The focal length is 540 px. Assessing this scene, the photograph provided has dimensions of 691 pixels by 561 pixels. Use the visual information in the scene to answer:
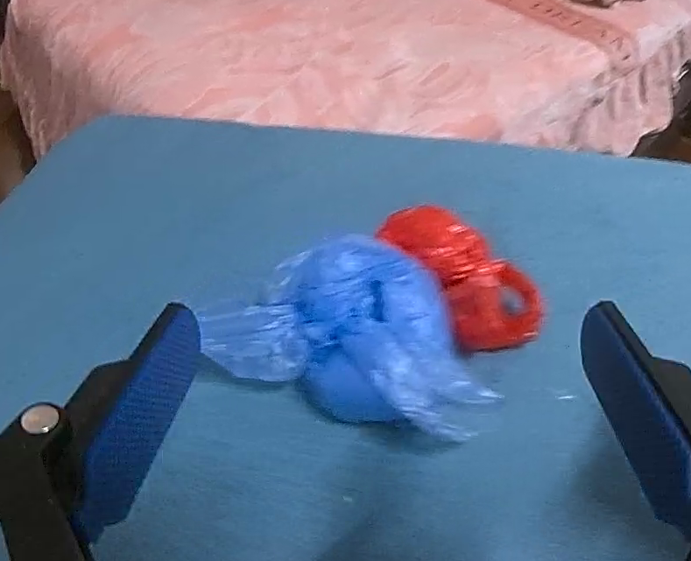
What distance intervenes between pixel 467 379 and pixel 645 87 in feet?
2.96

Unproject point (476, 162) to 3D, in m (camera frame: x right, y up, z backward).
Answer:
(0.089, 0.079, -0.351)

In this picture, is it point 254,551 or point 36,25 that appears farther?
point 36,25

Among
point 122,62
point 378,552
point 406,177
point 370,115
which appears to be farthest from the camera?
point 122,62

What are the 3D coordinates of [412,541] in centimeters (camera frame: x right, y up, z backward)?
(2.2, -9.8, -18.3)

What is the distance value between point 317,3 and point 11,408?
0.74 meters

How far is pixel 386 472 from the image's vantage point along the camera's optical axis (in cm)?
20.4

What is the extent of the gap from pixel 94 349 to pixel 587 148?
747 millimetres

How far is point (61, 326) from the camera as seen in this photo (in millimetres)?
253

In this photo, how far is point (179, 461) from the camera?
20.6cm

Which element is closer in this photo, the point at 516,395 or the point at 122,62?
the point at 516,395

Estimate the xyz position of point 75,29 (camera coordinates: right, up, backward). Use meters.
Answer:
(-0.443, 0.374, -0.715)

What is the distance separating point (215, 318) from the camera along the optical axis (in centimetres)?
21.2

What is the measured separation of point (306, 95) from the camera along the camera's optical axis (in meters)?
0.52

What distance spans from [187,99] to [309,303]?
38.2 centimetres

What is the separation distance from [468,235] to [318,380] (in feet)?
0.33

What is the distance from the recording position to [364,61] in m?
0.59

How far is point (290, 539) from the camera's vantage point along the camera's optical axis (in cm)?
18.4

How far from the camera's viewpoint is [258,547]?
0.595 feet

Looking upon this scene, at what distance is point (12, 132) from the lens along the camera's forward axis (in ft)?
4.96

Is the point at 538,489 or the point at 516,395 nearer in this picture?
the point at 538,489

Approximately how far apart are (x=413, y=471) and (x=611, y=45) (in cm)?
78.5

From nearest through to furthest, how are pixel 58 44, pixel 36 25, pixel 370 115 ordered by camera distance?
pixel 370 115 → pixel 58 44 → pixel 36 25
